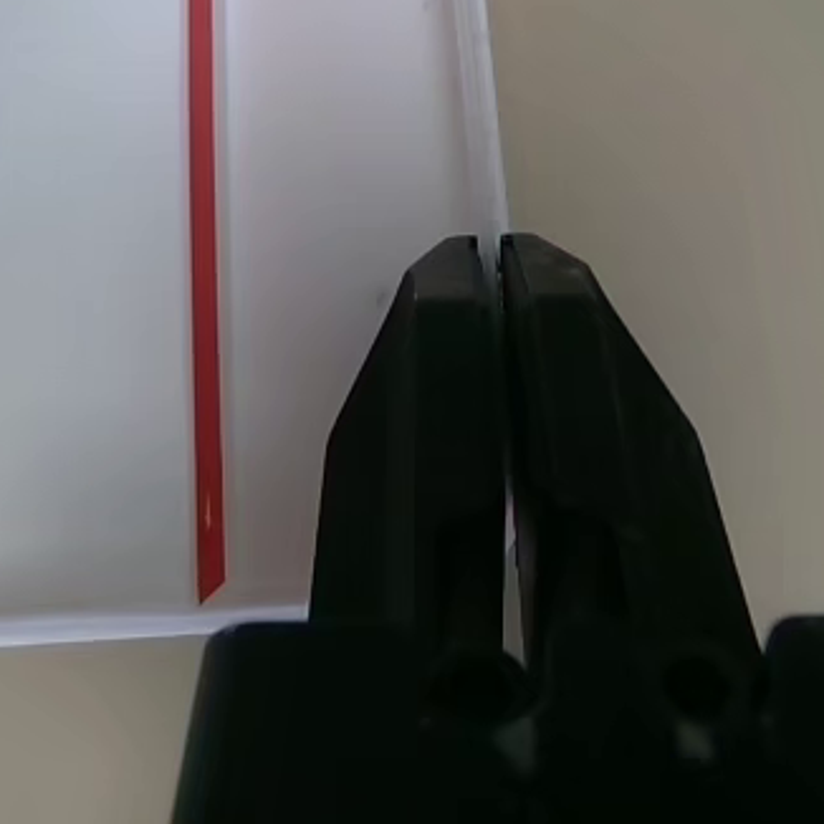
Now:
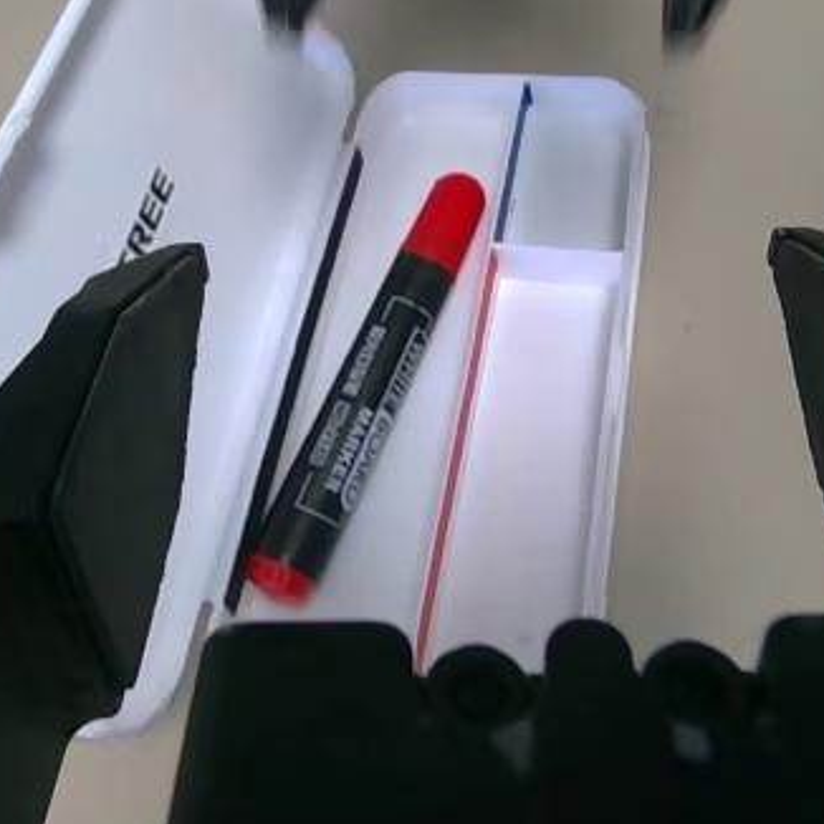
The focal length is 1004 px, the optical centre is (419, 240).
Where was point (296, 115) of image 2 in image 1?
out of view
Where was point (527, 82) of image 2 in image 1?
out of view
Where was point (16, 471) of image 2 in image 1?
on the gripper
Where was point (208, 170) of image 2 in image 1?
out of view
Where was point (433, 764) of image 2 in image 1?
on the gripper
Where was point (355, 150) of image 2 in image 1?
out of view
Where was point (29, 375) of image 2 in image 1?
on the gripper
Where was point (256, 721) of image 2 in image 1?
on the gripper
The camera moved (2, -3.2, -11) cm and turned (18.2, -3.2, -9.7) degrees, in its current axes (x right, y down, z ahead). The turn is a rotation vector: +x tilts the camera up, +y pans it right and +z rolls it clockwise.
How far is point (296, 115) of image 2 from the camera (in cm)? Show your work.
Same point in image 1: out of view, so can't triangulate
Depth by eye ≈ 29.5 cm
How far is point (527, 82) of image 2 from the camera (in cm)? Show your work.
Same point in image 1: out of view, so can't triangulate
Depth by eye ≈ 30.4 cm
